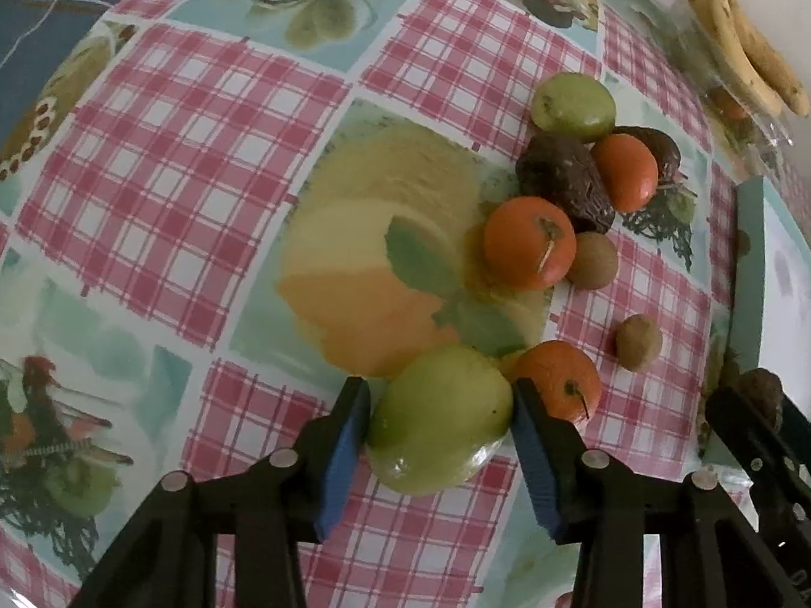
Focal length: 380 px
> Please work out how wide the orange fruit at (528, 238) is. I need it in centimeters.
My estimate is 3 centimetres.
